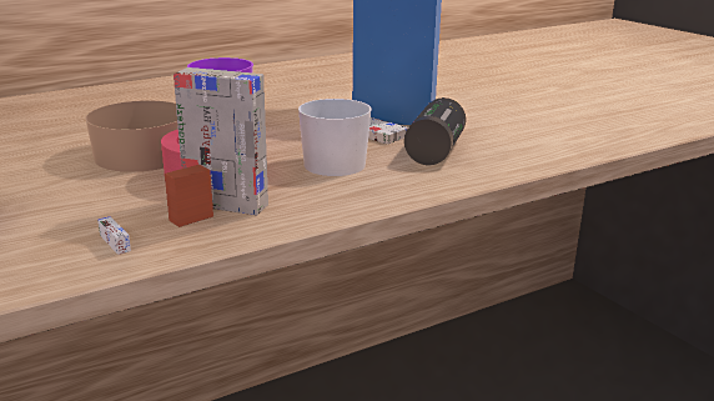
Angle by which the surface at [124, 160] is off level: 86 degrees
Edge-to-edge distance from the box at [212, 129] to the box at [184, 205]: 0.3 inches
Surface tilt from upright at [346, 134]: 4 degrees
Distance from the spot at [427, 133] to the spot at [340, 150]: 4.5 inches
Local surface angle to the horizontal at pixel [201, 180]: 90 degrees
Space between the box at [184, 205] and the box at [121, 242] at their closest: 2.3 inches
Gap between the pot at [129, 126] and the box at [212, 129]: 3.9 inches
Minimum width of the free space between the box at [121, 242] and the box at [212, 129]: 3.7 inches
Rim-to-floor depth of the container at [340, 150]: 2.6 inches
